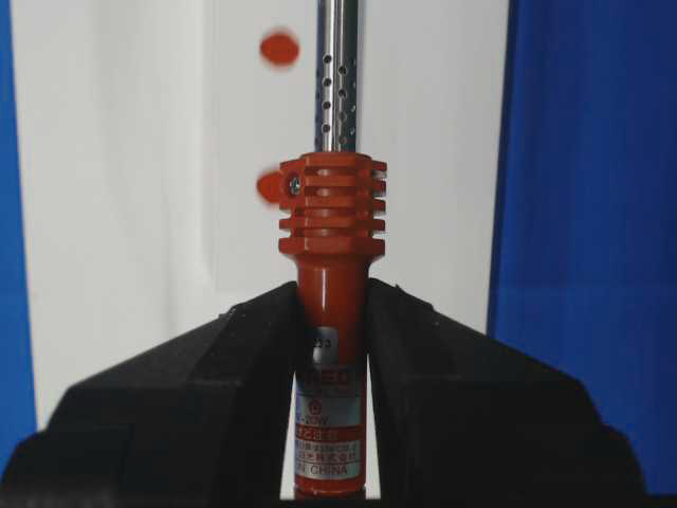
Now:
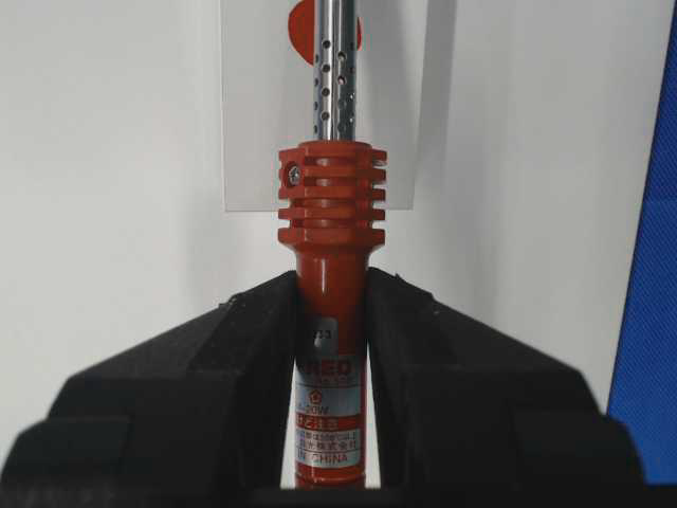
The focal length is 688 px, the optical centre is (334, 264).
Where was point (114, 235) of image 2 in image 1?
[138, 283]
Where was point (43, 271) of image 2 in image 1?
[90, 307]
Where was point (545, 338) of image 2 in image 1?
hidden
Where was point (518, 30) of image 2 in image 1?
[402, 150]
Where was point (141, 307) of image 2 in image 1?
[154, 331]
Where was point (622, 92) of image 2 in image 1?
[472, 188]
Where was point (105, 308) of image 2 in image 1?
[130, 332]
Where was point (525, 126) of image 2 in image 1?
[409, 210]
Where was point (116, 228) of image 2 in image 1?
[140, 278]
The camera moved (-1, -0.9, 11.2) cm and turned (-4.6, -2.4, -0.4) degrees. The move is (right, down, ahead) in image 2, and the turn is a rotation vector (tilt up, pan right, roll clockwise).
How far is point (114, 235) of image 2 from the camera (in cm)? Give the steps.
Match in image 1: (138, 283)
Lens distortion: small
With the camera's turn undone = (138, 283) rotated by (4.6, 2.4, 0.4) degrees = (169, 227)
Shift in x = 169 - 114 = 55 px
Pixels from centre = 169 - 334 = -165 px
Depth = (focal length · move right - pixels from centre · move ahead) / shift = (688 · (-1) - (-165) · 11.2) / 55 = (-688 - (-1848)) / 55 = 1160 / 55 = 21.1 cm
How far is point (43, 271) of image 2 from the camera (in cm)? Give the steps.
Match in image 1: (90, 307)
Lens distortion: small
With the camera's turn undone = (90, 307) rotated by (4.6, 2.4, 0.4) degrees = (122, 250)
Shift in x = 122 - 43 = 79 px
Pixels from centre = 122 - 334 = -212 px
Depth = (focal length · move right - pixels from centre · move ahead) / shift = (688 · (-1) - (-212) · 11.2) / 79 = (-688 - (-2374.4)) / 79 = 1686.4 / 79 = 21.3 cm
